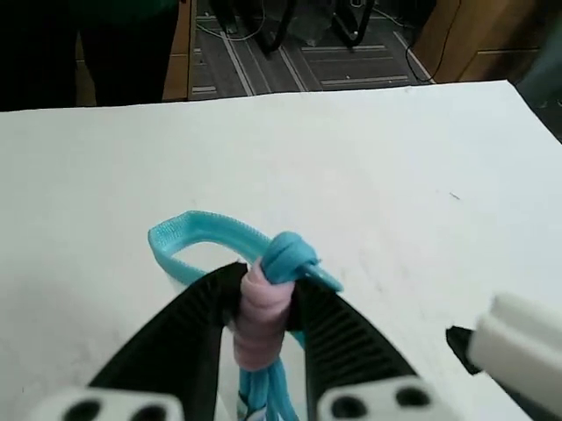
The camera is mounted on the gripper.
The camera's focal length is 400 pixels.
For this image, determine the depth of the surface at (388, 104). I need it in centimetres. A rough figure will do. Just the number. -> 53
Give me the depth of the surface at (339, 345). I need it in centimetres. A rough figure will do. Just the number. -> 9
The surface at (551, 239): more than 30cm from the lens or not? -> Yep
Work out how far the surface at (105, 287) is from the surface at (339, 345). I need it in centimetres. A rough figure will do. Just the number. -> 28
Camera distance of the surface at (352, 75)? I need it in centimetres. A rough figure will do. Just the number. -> 175
